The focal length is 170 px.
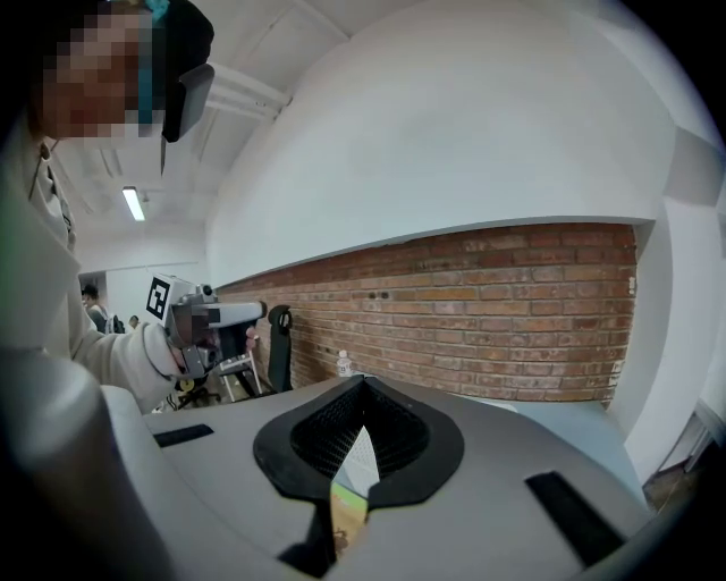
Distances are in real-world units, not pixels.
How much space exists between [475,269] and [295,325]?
1257 millimetres

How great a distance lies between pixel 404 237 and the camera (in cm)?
59.9

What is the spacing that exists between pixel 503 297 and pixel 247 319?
73.3cm

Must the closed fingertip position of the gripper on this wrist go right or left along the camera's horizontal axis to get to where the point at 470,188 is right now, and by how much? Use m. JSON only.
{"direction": "right", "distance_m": 0.334}

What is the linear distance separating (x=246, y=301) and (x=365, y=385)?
2.404 metres

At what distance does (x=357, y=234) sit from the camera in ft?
2.223

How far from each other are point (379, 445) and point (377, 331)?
2.549 ft

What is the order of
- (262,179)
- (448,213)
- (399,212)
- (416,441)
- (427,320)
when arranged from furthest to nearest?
(262,179)
(427,320)
(399,212)
(448,213)
(416,441)

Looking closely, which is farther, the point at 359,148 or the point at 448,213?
the point at 359,148

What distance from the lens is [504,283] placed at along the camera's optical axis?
0.508m

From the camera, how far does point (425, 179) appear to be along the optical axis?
19.28 inches

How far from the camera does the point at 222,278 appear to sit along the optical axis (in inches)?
85.07

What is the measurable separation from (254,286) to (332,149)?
162.8 cm

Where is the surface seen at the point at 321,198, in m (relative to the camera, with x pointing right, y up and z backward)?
(-0.202, 0.476, -0.768)

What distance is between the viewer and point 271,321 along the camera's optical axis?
112.1cm

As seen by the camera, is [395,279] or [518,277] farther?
[395,279]

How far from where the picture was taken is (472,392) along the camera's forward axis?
23.69 inches

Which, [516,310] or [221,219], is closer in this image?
[516,310]

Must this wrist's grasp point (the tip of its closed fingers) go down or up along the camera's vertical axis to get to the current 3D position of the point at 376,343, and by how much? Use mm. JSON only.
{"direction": "down", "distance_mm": 204}

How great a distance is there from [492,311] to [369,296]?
552 millimetres

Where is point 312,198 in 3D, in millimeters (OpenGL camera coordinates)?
(-262, 504, -808)

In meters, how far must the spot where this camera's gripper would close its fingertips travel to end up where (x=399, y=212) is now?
0.586

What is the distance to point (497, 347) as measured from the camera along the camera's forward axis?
53.9 cm

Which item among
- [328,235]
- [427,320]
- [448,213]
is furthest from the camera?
[328,235]

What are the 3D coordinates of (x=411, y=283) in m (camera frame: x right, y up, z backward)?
(0.212, 0.047, -0.722)

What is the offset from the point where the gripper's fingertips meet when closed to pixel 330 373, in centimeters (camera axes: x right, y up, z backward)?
(-21.6, -51.0, -101.9)

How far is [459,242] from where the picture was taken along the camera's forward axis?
1.910 feet
